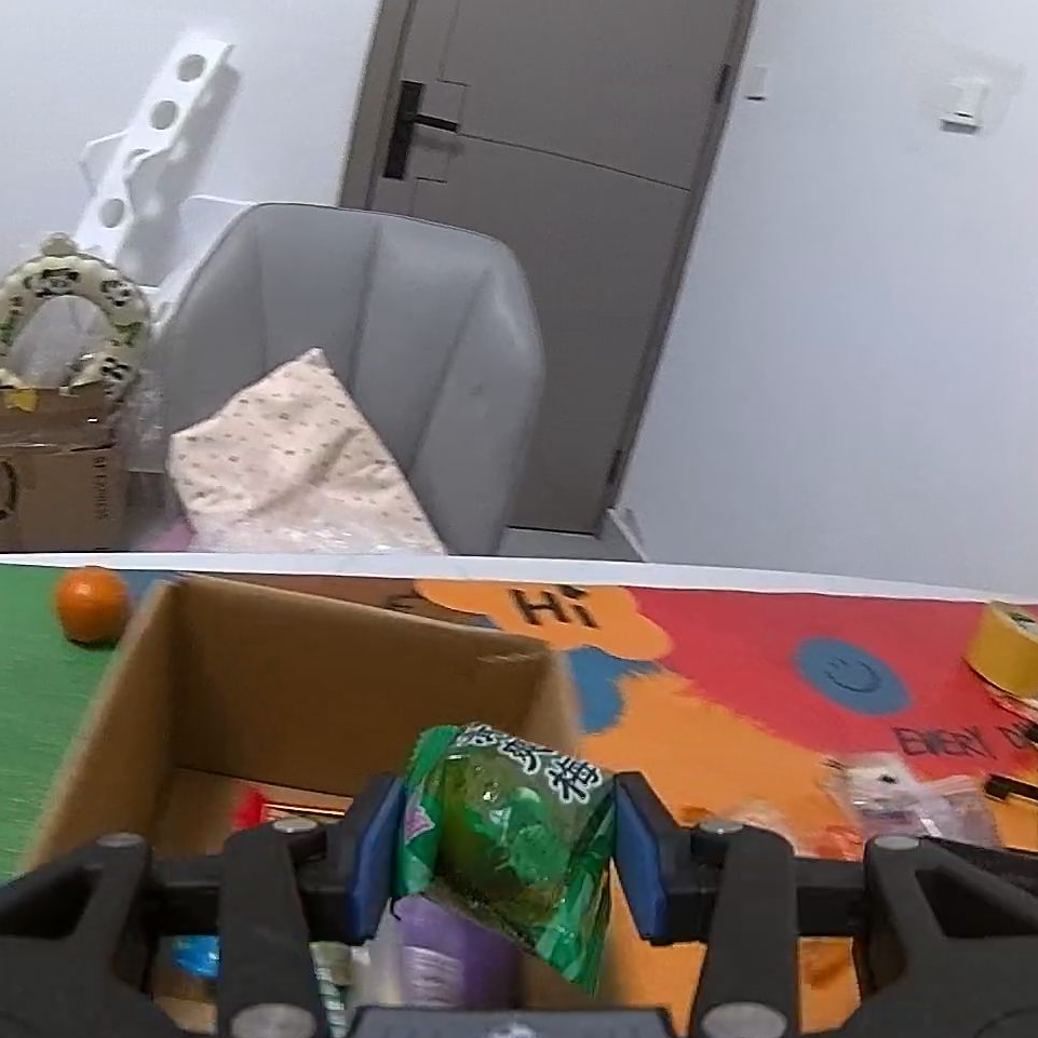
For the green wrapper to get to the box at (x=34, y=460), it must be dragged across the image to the left.
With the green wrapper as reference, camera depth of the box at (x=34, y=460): farther.
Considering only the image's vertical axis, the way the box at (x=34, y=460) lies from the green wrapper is up.
